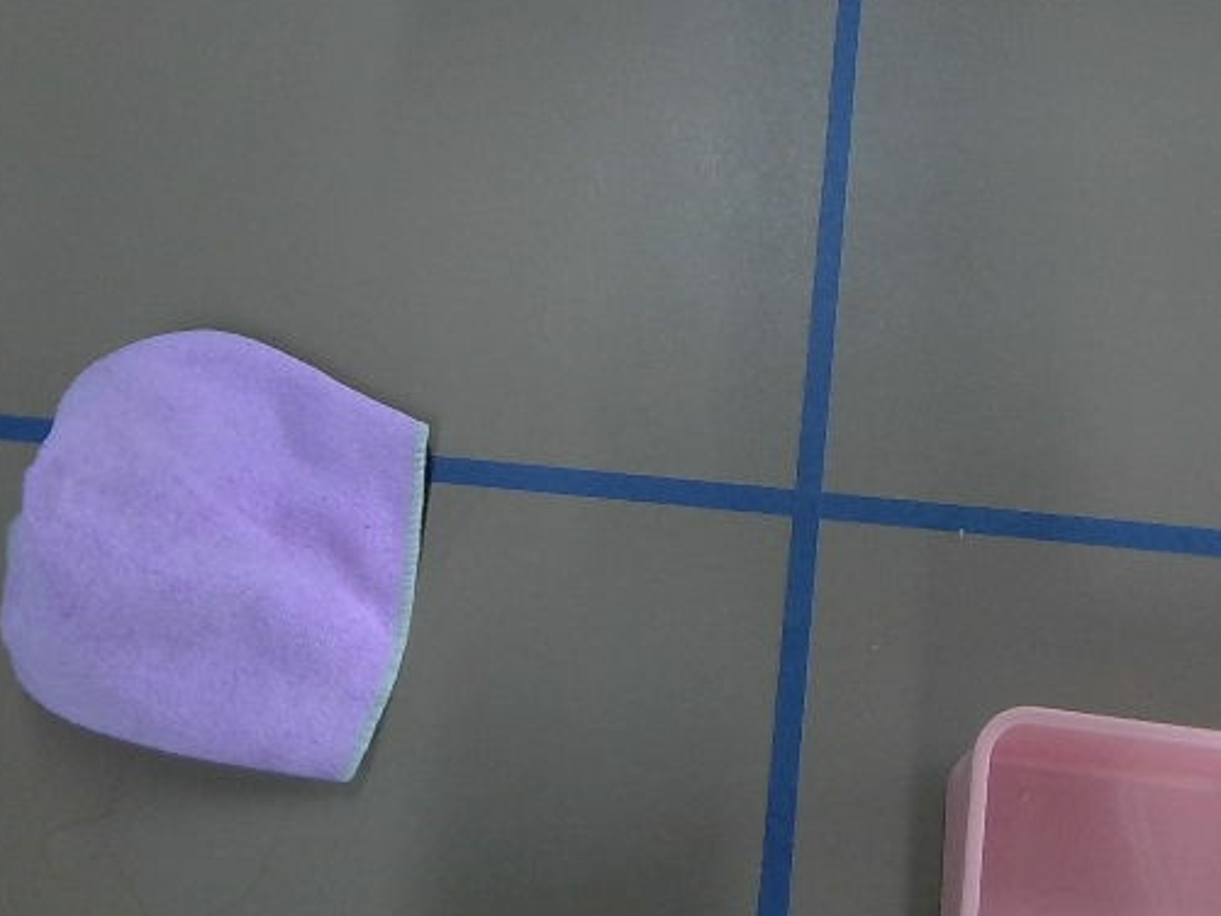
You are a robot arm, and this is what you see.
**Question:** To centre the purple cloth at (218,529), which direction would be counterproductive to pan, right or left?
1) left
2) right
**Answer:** 2

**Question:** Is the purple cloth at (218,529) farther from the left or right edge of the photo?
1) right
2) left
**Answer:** 1

